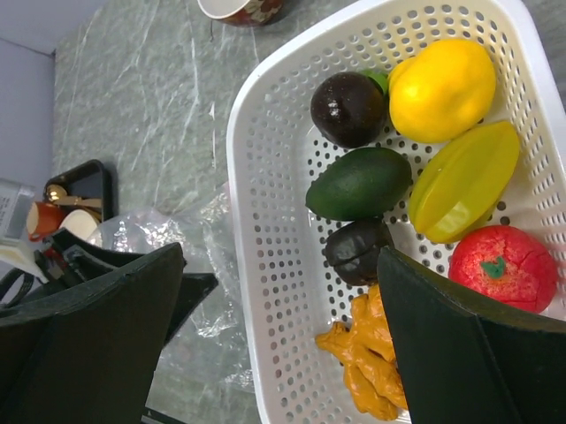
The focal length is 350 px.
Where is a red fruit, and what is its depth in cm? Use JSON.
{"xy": [500, 261], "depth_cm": 21.0}
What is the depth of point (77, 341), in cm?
7.8
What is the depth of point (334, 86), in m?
0.29
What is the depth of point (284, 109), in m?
0.34
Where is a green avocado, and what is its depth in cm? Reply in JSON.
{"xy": [368, 180], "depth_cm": 27.2}
